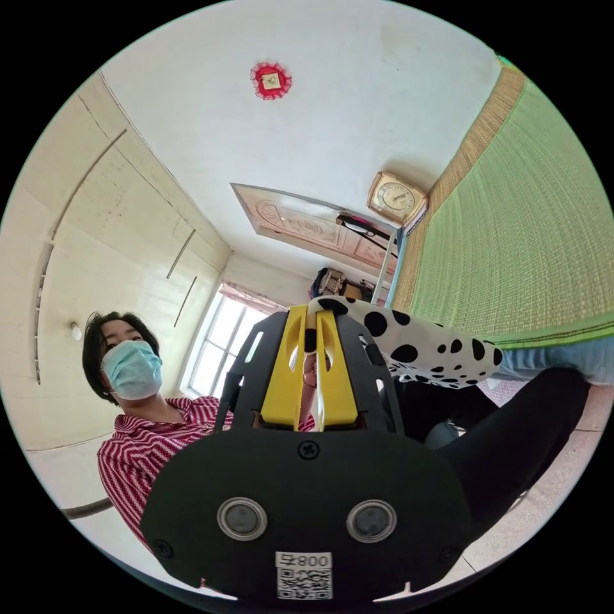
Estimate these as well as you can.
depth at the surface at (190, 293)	3.01 metres
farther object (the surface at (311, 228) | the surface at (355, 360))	the surface at (311, 228)
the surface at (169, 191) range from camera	1.62 metres
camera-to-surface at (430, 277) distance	0.73 metres
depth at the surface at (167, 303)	2.54 metres
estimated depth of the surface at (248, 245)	3.16 metres
